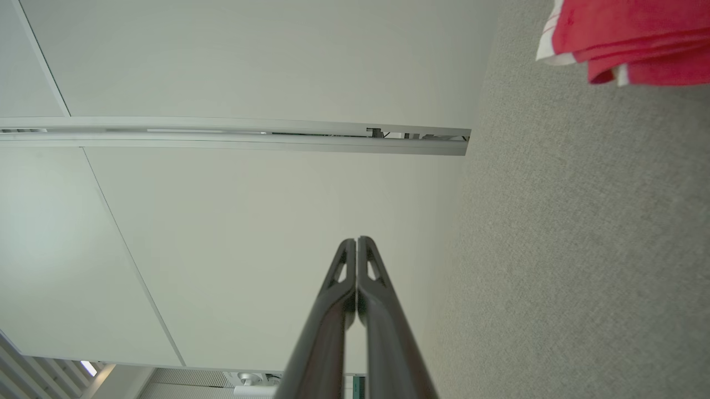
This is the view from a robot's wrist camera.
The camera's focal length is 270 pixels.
Let me know the depth of point (183, 153). (in centimetres)
69.9 centimetres
What's the depth of point (653, 352) in this frame? (in centimetres)
12.0 centimetres
camera to point (75, 154) distance pls
(in centimetres)
70.3 centimetres
point (591, 309) vs point (503, 337), which is further away
point (503, 337)
i need the depth for point (616, 220)
(in centimetres)
14.2 centimetres
What's the range from the camera to point (457, 30)? (in centimetres)
56.4 centimetres
Give an estimate of the distance between point (503, 337) and point (183, 153). (in centimetres)
78.4 centimetres
